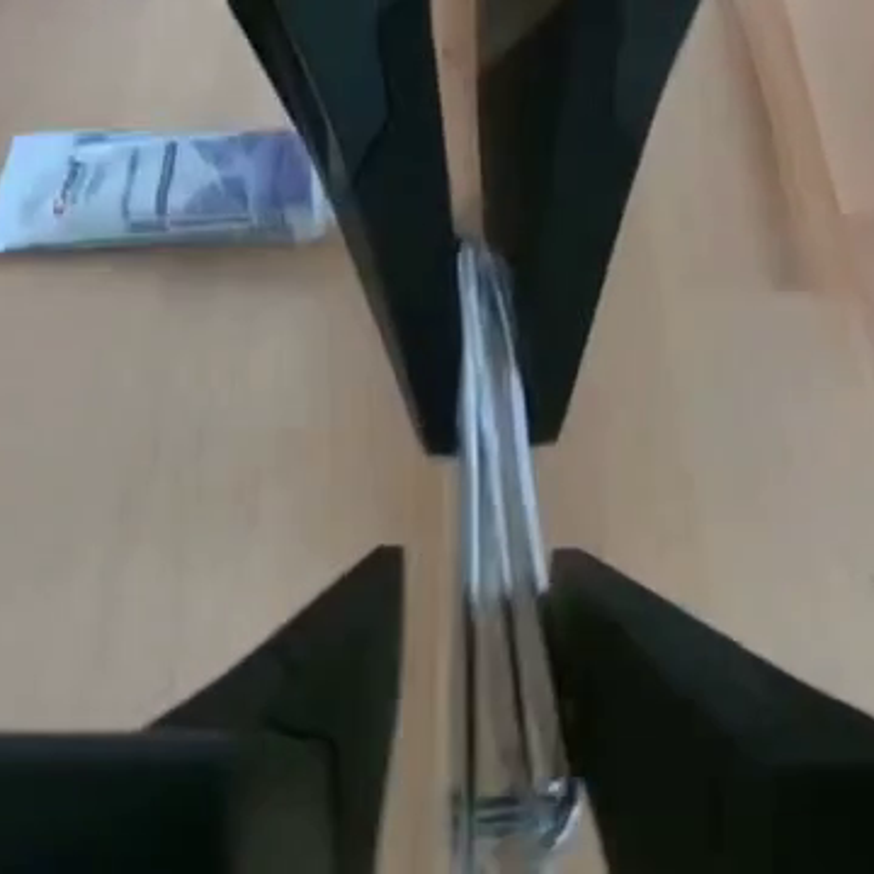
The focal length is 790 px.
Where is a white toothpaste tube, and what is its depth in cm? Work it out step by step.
Location: (100, 190)
Endpoints: (151, 134), (154, 243)
Size in the image = √((154 - 151)² + (243 - 134)²) = 109 px
True size ≈ 2.6 cm
Depth = focal length × true size / size in the image = 790 × 2.6 / 109 = 18.8 cm
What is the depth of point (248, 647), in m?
0.15
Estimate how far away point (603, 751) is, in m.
0.09
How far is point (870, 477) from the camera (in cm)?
17.5
